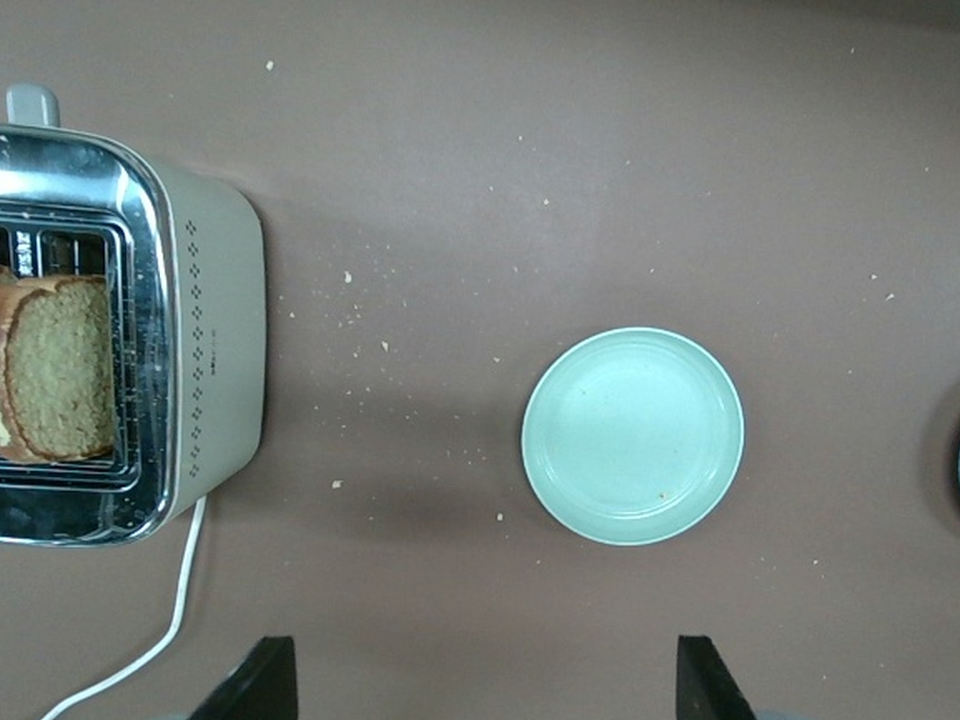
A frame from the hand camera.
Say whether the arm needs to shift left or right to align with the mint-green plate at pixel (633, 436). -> Right
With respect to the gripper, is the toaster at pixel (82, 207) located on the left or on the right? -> Left
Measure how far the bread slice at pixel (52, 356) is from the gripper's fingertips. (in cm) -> Around 33.0 cm
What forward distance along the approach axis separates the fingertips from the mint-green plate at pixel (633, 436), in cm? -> Around 42.2 cm
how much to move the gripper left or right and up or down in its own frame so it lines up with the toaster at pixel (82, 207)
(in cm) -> Left 24.1 cm, up 15.7 cm
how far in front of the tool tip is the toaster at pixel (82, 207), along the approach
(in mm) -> Around 209 mm
